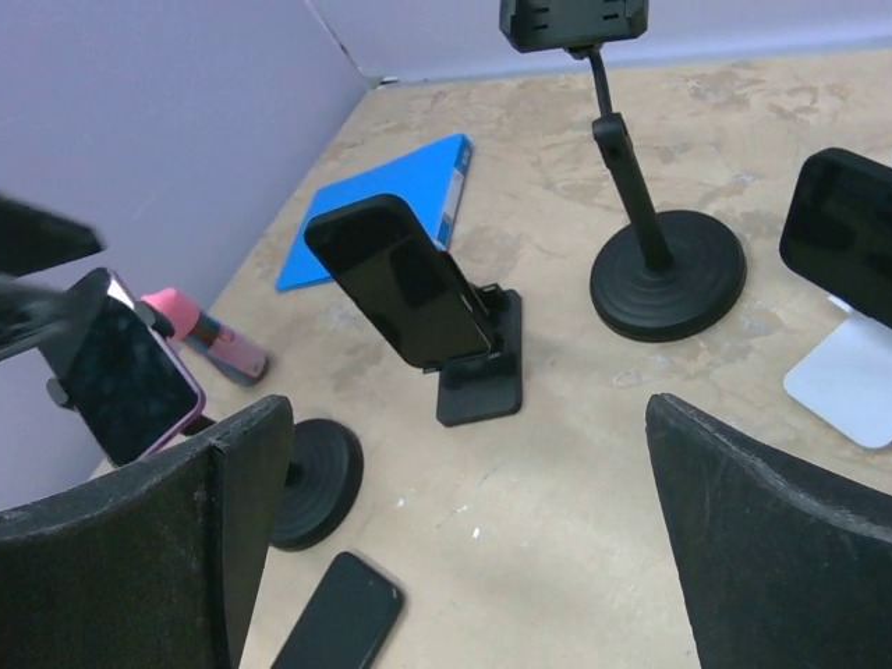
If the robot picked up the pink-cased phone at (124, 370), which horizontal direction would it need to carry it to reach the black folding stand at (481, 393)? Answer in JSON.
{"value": "right"}

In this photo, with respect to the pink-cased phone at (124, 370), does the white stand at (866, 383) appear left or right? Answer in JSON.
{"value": "right"}

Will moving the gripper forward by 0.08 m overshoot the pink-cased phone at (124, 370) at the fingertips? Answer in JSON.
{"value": false}

